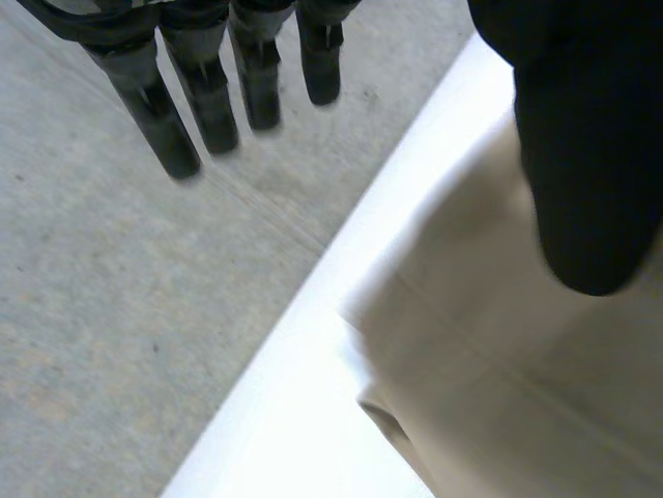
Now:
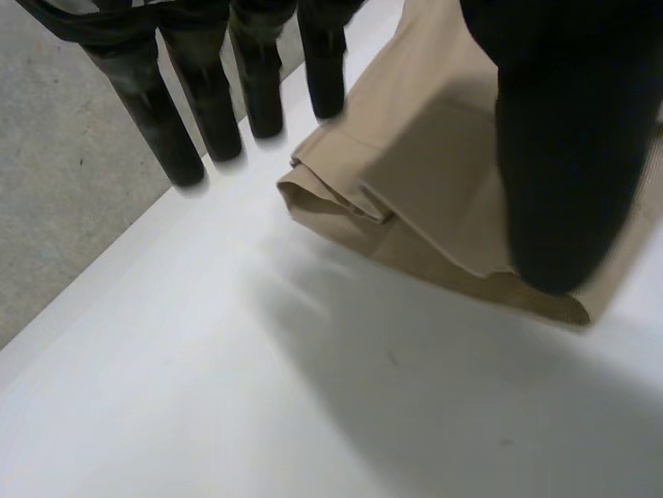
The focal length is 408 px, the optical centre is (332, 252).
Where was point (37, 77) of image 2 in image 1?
[104, 269]
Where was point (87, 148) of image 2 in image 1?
[160, 332]
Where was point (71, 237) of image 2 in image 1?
[153, 440]
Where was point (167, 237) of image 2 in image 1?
[256, 435]
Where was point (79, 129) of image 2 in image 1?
[149, 312]
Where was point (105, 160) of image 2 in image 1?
[180, 340]
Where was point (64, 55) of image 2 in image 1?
[128, 239]
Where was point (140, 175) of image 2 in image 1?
[220, 348]
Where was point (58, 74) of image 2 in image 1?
[124, 260]
